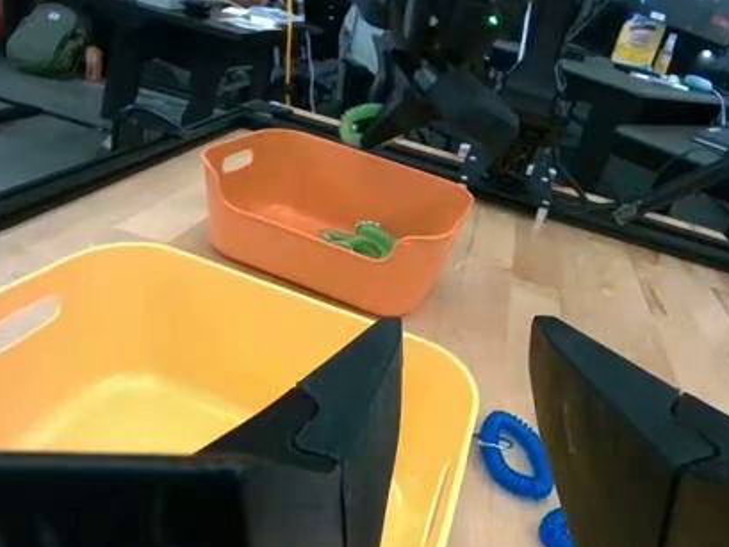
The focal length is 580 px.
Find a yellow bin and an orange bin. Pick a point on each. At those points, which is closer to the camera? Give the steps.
Yellow bin: at (164, 342), depth ≈ 31.3 cm
Orange bin: at (294, 184), depth ≈ 57.2 cm
Depths: 31.3 < 57.2
Closer to the camera: yellow bin
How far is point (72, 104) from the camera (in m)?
3.181
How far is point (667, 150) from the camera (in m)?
1.110
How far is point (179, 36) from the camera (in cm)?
180.0
